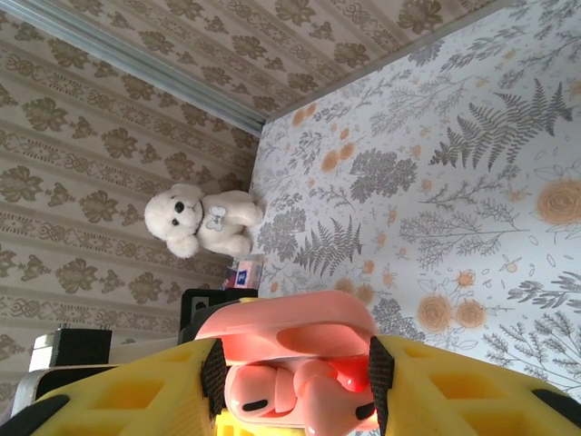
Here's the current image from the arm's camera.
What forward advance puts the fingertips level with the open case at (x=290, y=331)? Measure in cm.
0.8 centimeters

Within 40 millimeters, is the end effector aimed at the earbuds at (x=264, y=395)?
yes

